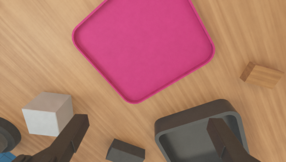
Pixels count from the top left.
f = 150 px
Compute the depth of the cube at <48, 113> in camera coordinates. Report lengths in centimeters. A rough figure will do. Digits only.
23
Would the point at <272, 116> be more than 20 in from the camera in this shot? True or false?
False
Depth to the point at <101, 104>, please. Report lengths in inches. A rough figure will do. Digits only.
11
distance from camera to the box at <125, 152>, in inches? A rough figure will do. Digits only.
12
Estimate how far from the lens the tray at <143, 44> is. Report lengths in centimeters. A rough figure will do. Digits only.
22
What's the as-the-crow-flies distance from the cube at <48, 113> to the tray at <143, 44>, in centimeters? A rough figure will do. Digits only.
18
